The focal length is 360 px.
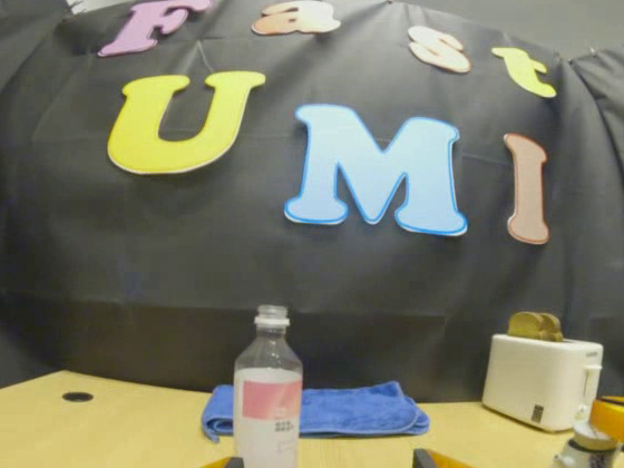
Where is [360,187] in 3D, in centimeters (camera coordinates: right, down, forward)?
(9.9, -11.2, 73.5)

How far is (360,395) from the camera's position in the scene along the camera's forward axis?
0.583 metres

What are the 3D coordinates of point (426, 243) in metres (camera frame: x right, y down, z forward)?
(0.238, 0.016, 0.719)

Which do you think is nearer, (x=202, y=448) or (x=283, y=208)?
(x=202, y=448)

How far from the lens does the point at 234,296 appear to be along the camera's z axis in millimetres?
659

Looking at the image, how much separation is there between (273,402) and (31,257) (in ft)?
2.381

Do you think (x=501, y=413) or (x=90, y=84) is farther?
(x=90, y=84)

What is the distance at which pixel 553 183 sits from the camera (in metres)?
0.807

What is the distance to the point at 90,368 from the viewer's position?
60.3 cm

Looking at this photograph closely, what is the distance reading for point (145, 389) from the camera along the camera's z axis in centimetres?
59.4

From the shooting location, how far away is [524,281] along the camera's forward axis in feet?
2.357

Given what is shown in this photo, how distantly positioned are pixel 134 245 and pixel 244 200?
25.0cm

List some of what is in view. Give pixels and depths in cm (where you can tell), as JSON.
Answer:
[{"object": "clear water bottle", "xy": [270, 405]}, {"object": "small white teapot", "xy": [575, 467], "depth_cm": 18.9}, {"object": "white toaster", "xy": [540, 379], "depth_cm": 45.6}, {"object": "folded blue towel", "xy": [317, 410], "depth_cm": 50.3}]

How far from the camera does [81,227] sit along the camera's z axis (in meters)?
0.665

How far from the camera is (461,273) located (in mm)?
707

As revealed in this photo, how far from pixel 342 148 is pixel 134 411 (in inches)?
27.80

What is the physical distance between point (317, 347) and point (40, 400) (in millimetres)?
544

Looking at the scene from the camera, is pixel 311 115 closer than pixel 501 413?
No
